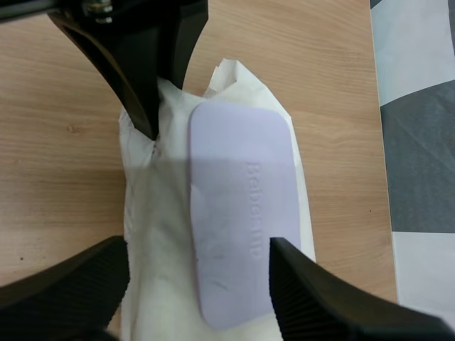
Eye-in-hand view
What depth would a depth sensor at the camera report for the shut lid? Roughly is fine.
Roughly 6 inches.
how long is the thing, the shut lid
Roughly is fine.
Maybe 5 inches.
